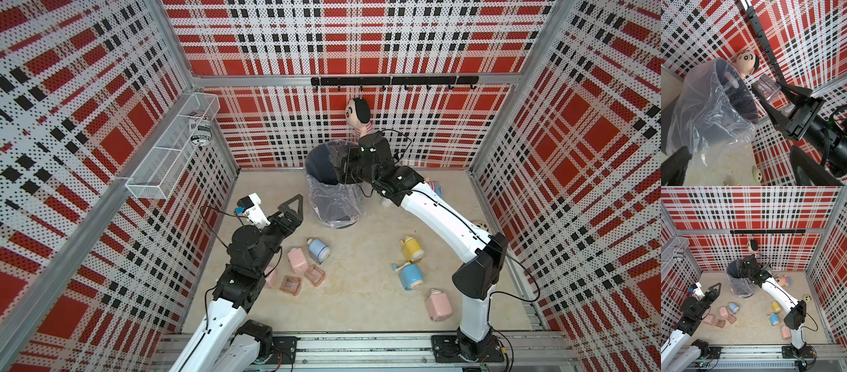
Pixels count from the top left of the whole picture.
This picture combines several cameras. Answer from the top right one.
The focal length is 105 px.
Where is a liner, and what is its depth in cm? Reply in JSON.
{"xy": [710, 113], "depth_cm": 20.1}
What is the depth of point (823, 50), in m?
0.62
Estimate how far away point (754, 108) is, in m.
0.39
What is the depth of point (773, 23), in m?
0.48
